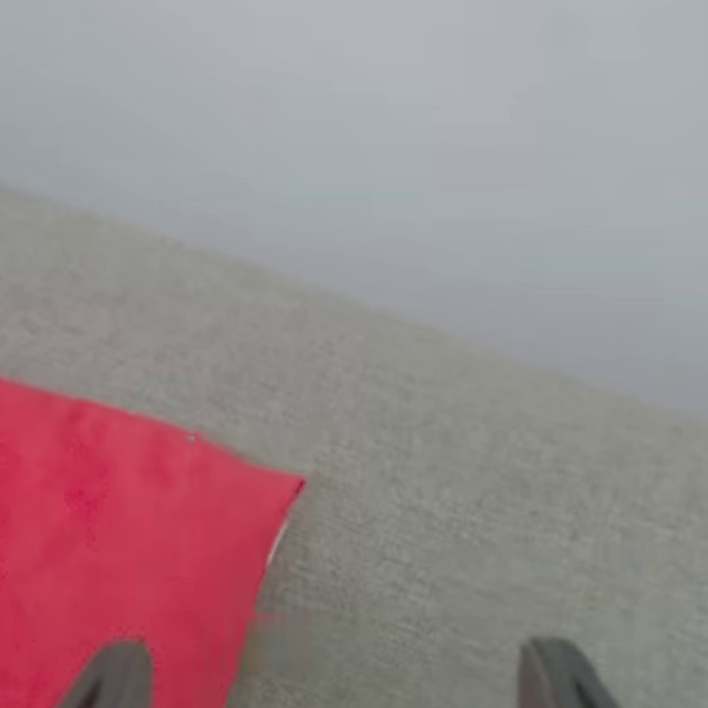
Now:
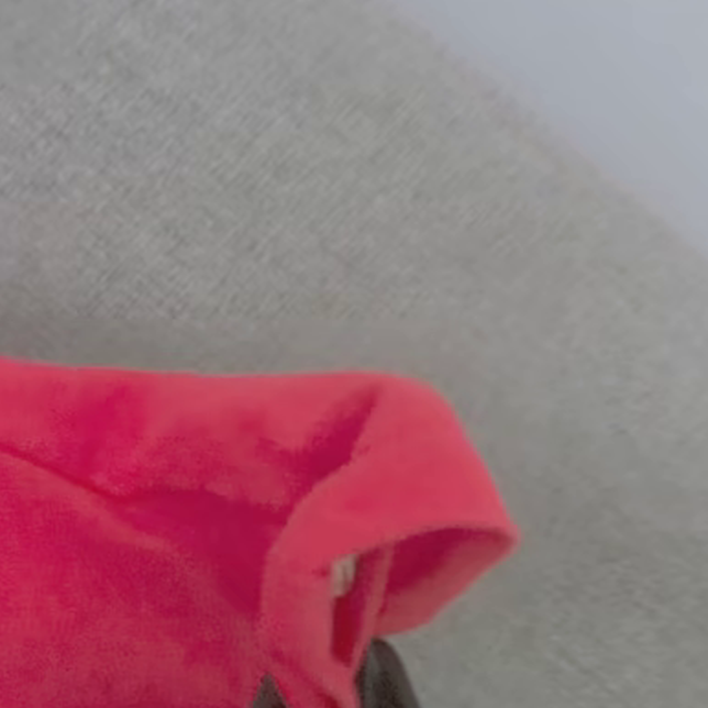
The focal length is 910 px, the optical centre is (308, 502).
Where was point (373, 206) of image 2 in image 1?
[123, 382]
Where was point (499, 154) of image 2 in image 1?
[237, 314]
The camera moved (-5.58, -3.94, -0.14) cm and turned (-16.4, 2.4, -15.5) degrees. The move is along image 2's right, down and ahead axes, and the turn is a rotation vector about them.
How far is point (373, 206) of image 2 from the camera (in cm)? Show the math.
In image 1: (123, 382)
Lens distortion: small
With the camera's turn undone = (123, 382) rotated by (16.4, -2.4, 15.5) degrees = (145, 42)
Disparity in x = 145 − 373 = -228 px
Pixels from centre = 145 − 308 = -163 px
Depth = (focal length × move right − pixels from centre × move ahead) ÷ disparity = (910 × (-5.58) − (-163) × (-0.14)) ÷ (-228) = (-5077.8 − 22.82) ÷ (-228) = -5100.62 ÷ (-228) = 22.4 cm
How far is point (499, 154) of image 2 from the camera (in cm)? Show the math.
In image 1: (237, 314)
Lens distortion: small
With the camera's turn undone = (237, 314) rotated by (16.4, -2.4, 15.5) degrees = (286, -1)
Disparity in x = 286 − 499 = -213 px
Pixels from centre = 286 − 308 = -22 px
Depth = (focal length × move right − pixels from centre × move ahead) ÷ disparity = (910 × (-5.58) − (-22) × (-0.14)) ÷ (-213) = (-5077.8 − 3.08) ÷ (-213) = -5080.88 ÷ (-213) = 23.9 cm
